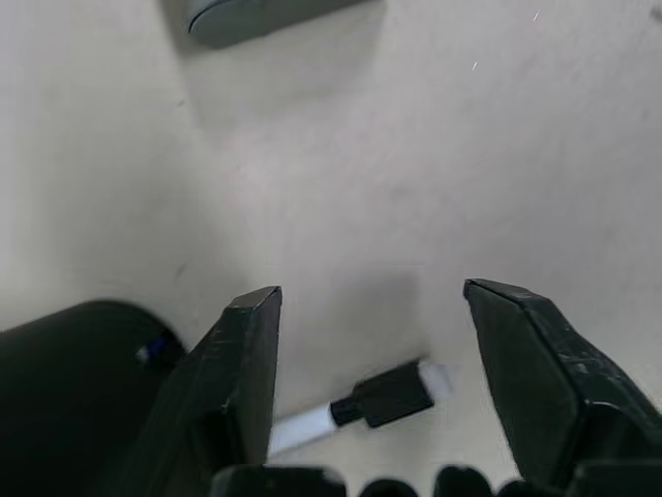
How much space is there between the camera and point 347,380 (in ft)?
0.454

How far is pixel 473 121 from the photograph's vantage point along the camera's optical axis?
117mm

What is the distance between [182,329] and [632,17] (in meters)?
0.165

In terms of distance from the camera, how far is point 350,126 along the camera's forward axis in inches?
4.72

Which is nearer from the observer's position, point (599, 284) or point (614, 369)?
point (614, 369)

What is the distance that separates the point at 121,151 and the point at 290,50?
6.3cm

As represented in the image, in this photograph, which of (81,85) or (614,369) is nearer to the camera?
(614,369)

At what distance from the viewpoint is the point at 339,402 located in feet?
0.456

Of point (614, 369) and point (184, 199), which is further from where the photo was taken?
point (184, 199)

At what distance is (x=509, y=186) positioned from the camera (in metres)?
0.120

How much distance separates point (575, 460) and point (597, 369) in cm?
1.5

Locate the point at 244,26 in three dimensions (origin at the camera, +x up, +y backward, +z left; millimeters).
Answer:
(64, -115, 25)

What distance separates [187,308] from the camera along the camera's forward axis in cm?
14.1

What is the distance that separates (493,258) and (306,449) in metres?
0.093

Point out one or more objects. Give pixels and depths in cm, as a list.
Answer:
- black-capped white marker (352, 407): 13.7 cm

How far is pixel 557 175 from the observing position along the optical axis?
0.386ft

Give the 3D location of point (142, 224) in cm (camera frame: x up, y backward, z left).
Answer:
(0.9, -13.5, 6.3)

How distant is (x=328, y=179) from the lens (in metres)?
0.125
